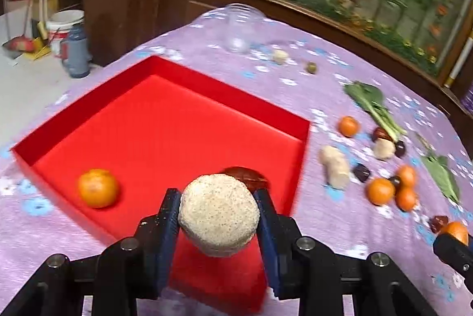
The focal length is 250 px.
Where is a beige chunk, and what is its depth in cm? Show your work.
Location: (219, 212)
Endpoints: (187, 236), (249, 191)
Apparent span = sqrt((249 - 187)^2 + (236 - 191)^2) = 77 px
Real span ≈ 3.2 cm
Distance from the camera = focal length * real span / apparent span = 250 * 3.2 / 77 = 10.4 cm
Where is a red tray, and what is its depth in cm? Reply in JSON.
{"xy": [162, 124], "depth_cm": 28.4}
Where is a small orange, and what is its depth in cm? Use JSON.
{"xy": [99, 189], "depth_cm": 17.5}
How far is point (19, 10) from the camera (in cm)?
232.1
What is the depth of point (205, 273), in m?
0.170
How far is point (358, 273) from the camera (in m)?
0.063
